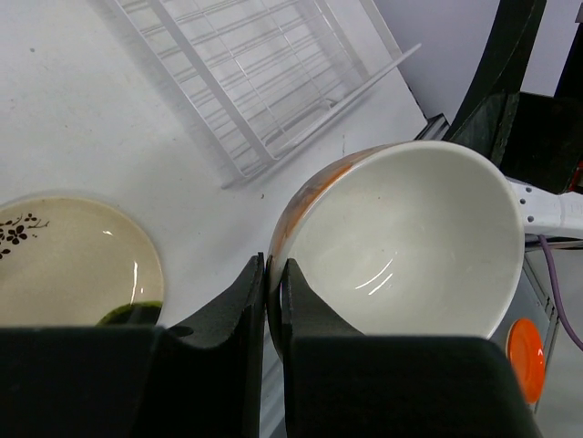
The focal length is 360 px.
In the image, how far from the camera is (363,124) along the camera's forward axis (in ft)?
1.792

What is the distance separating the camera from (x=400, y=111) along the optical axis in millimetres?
609

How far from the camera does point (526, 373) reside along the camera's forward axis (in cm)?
67.2

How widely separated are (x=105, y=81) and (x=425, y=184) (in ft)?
1.038

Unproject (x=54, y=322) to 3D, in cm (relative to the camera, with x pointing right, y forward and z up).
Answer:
(-18.7, 27.9, -8.0)

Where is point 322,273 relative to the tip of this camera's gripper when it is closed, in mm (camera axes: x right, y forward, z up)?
(22, 25, -8)

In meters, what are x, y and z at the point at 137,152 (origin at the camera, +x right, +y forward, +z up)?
(-0.147, 0.341, 0.066)

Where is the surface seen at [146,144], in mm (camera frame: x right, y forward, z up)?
(-141, 348, 75)

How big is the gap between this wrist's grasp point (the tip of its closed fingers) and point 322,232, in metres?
0.030

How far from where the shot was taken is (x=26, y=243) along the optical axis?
0.276 m

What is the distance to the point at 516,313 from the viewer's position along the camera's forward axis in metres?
0.722

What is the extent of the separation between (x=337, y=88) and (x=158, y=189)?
1.024 feet

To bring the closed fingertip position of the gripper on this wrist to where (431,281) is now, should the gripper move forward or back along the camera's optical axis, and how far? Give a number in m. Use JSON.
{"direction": "forward", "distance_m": 0.029}

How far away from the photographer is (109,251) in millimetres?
311

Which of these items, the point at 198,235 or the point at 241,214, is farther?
the point at 241,214

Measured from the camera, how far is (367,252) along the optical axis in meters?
0.181

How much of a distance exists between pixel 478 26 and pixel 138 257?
610 mm

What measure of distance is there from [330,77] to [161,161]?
29.0cm

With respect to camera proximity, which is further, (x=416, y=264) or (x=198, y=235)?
(x=198, y=235)

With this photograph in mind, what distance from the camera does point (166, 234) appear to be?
0.345 meters

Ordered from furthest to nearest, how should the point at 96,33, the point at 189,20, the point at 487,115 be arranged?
the point at 189,20, the point at 96,33, the point at 487,115

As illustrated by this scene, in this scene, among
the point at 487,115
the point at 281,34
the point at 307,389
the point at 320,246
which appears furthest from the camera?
the point at 281,34

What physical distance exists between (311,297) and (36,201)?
0.274m

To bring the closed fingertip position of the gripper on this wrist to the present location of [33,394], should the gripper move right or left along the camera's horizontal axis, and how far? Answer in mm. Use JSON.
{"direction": "left", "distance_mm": 16}

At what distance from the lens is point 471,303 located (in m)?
0.169

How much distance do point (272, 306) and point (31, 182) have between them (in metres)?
0.290

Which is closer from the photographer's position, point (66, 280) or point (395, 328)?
point (395, 328)
